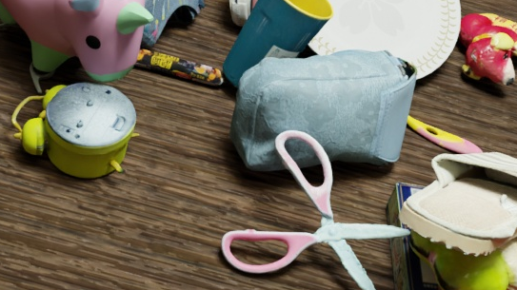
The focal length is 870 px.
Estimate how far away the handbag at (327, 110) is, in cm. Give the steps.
Endpoints: (232, 112), (412, 102)
Real span ≈ 18.2 cm
Span in pixels = √((412 - 232)² + (112 - 102)²) = 180 px
Depth = focal length × real span / span in pixels = 870 × 18.2 / 180 = 88.0 cm
